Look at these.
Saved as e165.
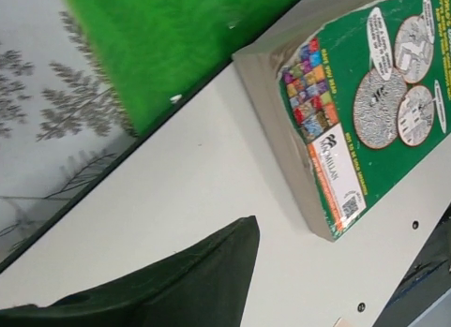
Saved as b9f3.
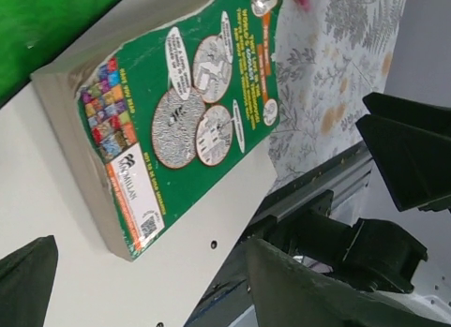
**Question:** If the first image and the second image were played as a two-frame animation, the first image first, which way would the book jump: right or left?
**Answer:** Left.

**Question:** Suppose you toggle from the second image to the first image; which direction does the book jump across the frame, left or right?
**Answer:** Right.

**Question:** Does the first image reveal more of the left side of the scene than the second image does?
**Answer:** Yes.

